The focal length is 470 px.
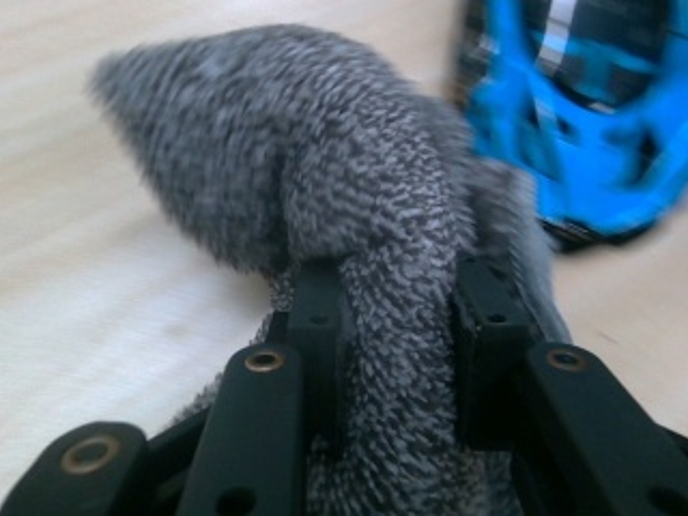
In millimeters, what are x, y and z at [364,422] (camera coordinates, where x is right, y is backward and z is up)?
(3, -75, -26)

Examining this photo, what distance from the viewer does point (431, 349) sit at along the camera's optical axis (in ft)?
0.245

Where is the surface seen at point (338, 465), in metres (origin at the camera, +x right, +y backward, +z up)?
(-0.001, -0.076, -0.034)

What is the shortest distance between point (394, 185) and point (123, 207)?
0.270 ft

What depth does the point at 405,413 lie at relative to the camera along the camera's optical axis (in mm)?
73

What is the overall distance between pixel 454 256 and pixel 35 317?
0.103 metres

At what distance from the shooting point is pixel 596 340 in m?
0.129

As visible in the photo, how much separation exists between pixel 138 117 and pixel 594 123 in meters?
0.107

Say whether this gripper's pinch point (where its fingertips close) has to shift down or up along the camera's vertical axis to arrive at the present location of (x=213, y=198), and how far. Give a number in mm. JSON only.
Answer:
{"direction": "up", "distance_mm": 19}

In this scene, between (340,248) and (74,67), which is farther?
(74,67)

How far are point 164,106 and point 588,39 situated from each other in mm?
107

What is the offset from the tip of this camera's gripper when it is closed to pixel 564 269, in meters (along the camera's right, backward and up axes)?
(0.054, -0.020, 0.004)

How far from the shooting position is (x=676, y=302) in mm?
135

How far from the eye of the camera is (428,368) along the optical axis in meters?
0.074

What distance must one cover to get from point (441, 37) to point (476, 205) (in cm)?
8.9

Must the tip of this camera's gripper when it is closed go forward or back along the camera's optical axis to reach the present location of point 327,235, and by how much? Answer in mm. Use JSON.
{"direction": "back", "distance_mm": 31}

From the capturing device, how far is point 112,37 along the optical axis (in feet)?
0.452

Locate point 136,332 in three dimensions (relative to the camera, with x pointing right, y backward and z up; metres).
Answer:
(-0.052, -0.117, -0.019)

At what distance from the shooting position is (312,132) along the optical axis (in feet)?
0.265

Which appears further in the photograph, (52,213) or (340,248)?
(52,213)

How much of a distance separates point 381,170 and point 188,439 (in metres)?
0.050

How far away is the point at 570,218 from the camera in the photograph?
4.61 inches

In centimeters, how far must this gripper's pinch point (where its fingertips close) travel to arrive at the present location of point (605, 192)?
6.2

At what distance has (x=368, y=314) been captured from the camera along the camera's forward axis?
0.077 metres

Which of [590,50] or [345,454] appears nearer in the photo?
[345,454]
